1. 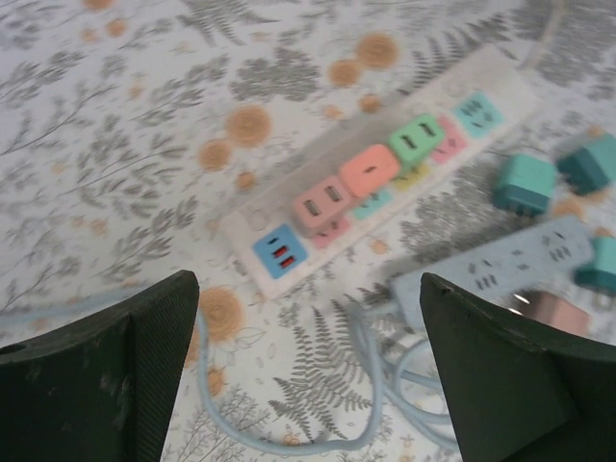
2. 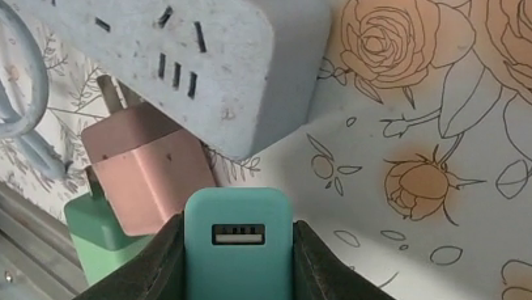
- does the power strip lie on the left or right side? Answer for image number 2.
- left
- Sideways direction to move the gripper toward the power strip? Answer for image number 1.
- right
